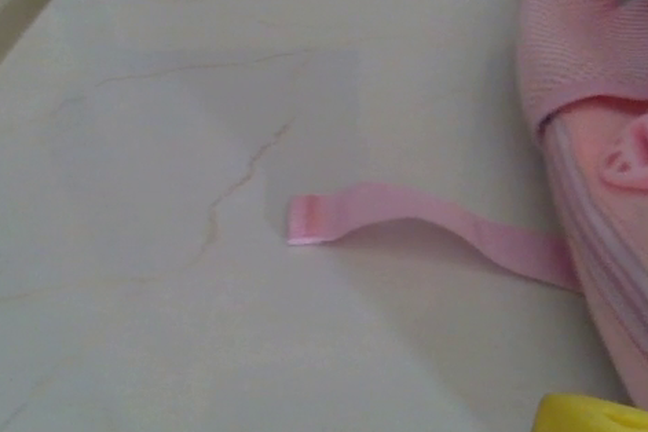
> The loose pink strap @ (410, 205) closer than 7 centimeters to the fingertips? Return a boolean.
false
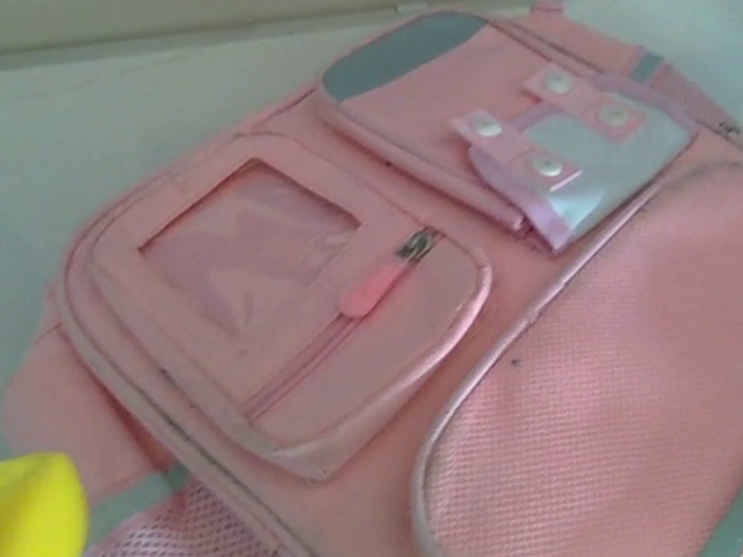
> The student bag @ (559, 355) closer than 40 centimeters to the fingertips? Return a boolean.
true
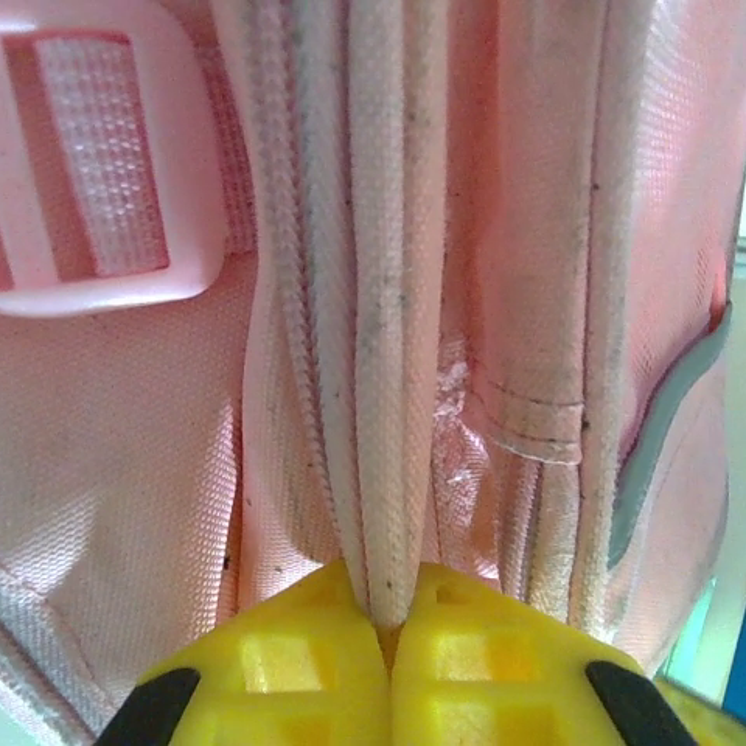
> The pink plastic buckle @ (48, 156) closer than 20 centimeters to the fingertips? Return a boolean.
true
